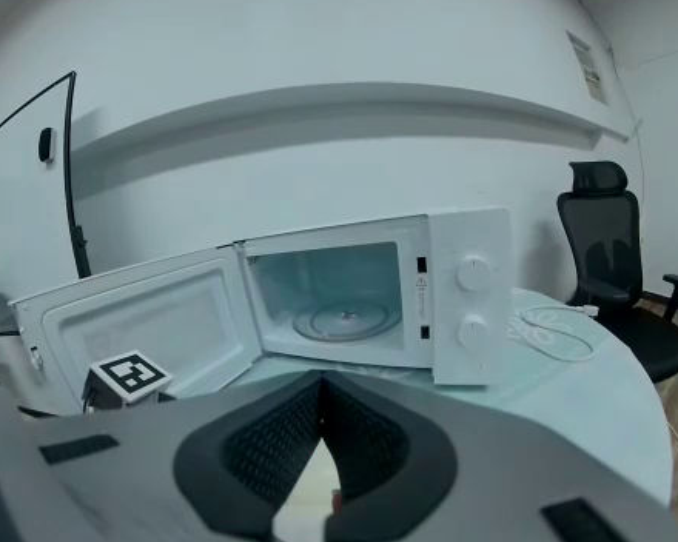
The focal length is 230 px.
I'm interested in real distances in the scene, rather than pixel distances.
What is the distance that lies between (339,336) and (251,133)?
776 millimetres

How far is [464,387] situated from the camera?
0.316m

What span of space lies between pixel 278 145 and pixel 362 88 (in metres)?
0.370

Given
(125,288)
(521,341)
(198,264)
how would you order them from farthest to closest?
(521,341) > (198,264) > (125,288)

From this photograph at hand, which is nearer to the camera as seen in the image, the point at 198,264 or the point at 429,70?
the point at 198,264

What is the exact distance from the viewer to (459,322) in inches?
10.97

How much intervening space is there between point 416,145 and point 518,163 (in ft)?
1.925

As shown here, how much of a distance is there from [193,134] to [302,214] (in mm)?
536

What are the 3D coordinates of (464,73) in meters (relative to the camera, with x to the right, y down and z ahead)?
(0.517, -0.767, 0.683)

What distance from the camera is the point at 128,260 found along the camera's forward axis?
74.6 cm

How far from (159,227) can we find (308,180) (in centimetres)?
61.5

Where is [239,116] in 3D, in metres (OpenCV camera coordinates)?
(-0.365, -0.575, 0.710)

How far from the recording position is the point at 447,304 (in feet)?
0.915

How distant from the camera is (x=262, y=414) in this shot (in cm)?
6.8

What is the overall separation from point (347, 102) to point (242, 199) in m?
0.550

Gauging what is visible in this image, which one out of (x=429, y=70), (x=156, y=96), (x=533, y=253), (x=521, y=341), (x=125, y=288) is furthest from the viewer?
(x=533, y=253)

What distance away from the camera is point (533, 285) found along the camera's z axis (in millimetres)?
1082

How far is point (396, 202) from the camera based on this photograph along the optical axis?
879mm

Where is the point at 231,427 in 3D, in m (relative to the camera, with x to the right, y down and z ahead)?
(-0.031, 0.047, 0.059)

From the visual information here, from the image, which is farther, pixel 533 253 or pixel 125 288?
pixel 533 253

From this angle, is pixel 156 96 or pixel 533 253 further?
pixel 533 253

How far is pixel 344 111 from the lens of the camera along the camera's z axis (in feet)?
2.555

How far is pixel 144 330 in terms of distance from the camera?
26.6cm
